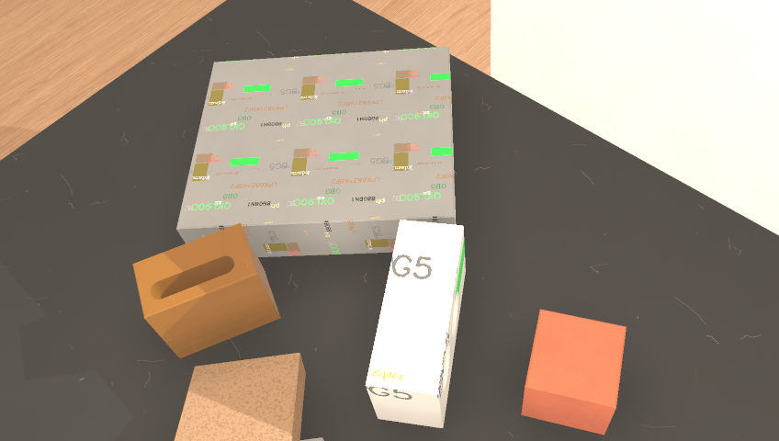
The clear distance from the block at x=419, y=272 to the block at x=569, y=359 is 4 cm.
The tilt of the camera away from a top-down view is 34 degrees.
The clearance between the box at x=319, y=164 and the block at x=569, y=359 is 8 cm.
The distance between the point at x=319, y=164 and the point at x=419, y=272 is 11 cm.
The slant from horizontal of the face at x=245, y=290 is 90 degrees.
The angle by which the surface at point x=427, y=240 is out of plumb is 90 degrees.
